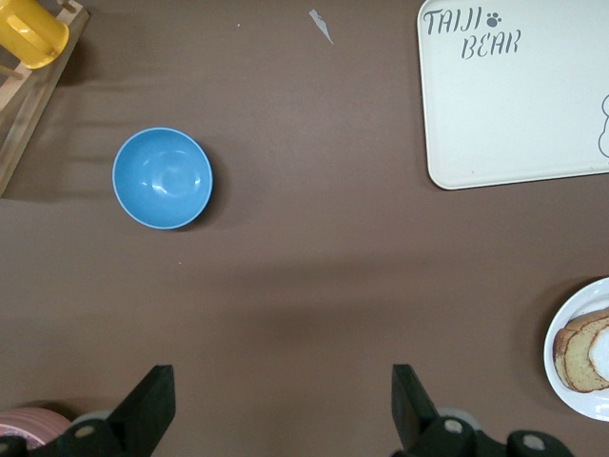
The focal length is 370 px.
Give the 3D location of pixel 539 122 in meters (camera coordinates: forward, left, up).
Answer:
(0.518, -0.328, 0.157)

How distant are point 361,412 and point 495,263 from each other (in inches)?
12.09

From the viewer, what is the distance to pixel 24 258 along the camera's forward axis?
0.56 metres

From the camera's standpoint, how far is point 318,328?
560 mm

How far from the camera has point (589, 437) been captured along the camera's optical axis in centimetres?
57.0

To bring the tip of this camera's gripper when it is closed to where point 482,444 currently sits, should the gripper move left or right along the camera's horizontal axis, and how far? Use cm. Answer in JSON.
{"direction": "right", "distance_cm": 5.9}

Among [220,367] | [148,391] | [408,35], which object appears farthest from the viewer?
[220,367]

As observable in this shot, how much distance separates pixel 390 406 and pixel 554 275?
1.034 feet

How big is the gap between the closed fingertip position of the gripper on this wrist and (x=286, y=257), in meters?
0.39

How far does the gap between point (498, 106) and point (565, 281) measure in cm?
27.8

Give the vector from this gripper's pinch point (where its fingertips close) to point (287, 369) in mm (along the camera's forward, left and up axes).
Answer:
(404, 20, -149)

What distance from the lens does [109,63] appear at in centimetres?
52.4

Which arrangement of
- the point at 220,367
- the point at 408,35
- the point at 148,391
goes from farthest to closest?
the point at 220,367, the point at 408,35, the point at 148,391

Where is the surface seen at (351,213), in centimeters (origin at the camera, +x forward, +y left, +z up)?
(54.0, -6.4, 2.8)

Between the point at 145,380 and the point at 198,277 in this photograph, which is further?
the point at 198,277

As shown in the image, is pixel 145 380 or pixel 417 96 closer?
pixel 145 380

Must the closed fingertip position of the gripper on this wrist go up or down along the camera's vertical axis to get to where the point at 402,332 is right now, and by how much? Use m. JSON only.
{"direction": "down", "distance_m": 0.089}

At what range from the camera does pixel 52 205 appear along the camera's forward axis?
549 millimetres

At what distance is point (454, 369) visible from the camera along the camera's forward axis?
56.2cm

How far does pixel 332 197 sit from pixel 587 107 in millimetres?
380

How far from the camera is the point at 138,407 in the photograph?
0.12 m

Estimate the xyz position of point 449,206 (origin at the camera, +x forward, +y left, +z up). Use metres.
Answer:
(0.535, -0.207, 0.039)

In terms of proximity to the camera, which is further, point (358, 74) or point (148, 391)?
point (358, 74)

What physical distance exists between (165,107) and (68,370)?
1.439 feet

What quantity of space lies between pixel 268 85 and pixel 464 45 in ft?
0.92

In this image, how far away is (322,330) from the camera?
0.56 metres

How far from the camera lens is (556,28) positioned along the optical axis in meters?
0.50
